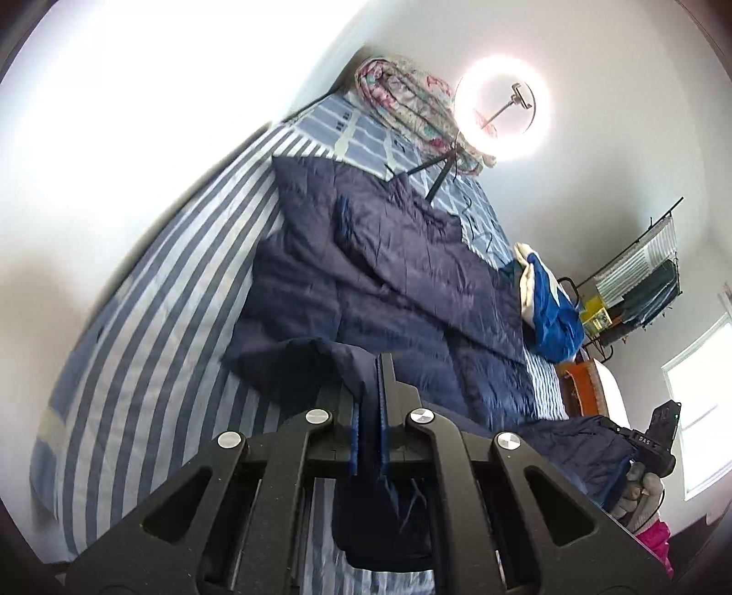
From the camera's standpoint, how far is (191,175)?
28.1cm

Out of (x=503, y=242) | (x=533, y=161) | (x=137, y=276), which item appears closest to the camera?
(x=137, y=276)

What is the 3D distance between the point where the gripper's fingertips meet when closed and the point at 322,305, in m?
0.170

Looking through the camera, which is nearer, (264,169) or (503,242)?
(264,169)

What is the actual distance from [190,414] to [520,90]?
0.838m

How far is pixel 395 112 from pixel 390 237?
2.816 feet

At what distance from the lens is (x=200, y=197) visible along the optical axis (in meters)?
0.291

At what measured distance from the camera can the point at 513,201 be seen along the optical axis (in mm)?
1646

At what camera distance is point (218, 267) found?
267 millimetres

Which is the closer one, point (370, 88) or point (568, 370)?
point (370, 88)

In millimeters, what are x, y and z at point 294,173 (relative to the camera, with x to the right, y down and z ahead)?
(-110, -177, 394)

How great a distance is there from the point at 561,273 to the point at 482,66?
6.942ft

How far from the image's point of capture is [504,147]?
0.585 m

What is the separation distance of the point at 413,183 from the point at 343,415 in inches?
32.14

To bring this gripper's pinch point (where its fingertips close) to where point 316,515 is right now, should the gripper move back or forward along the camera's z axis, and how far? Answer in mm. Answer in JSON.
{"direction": "forward", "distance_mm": 44}

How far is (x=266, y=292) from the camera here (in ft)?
0.879

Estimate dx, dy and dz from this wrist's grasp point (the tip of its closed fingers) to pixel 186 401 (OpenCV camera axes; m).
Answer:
(-0.148, 0.058, 0.052)

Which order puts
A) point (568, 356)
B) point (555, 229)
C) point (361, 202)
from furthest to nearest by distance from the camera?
point (555, 229) → point (568, 356) → point (361, 202)

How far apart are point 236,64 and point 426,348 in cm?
41.1

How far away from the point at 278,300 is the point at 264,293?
0.016m

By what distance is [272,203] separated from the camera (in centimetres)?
36.7

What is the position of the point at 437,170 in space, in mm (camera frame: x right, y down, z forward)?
(302, -507, 1102)

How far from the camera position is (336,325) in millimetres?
292

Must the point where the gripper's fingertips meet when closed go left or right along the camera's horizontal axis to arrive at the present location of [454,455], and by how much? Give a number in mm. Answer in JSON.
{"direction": "right", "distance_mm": 23}

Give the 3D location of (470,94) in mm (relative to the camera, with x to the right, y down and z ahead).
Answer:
(239, -450, 500)

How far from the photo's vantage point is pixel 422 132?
1071 millimetres

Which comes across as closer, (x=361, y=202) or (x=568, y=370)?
(x=361, y=202)
